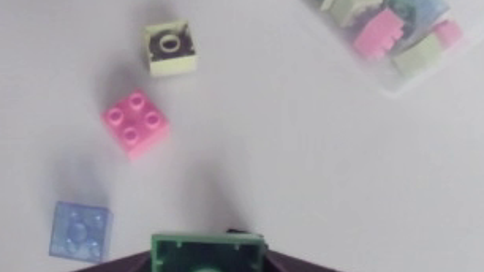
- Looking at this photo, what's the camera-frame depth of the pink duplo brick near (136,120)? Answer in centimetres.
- about 21.3 centimeters
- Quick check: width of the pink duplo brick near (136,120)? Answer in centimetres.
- about 3.0 centimeters
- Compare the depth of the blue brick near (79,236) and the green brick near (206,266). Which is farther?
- the blue brick
